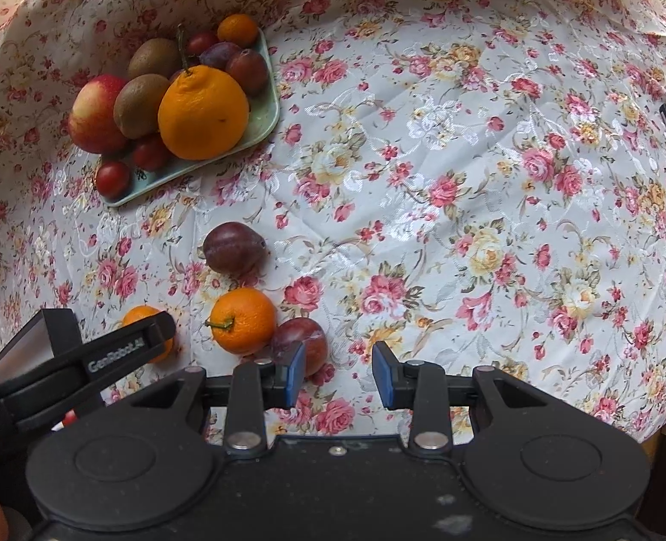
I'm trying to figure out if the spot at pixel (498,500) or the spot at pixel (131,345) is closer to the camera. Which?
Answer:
the spot at pixel (498,500)
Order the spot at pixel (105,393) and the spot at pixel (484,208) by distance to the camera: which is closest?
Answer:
the spot at pixel (484,208)
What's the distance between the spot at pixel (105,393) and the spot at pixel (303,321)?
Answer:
~21.1 centimetres
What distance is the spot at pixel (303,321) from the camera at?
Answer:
~18.1 centimetres
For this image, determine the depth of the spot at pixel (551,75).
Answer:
~19.0 centimetres
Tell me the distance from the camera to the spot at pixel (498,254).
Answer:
~18.6 centimetres
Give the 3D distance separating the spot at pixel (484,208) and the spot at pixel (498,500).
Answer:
~18.7 centimetres
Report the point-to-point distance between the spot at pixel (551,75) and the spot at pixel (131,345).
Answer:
~35.0 centimetres
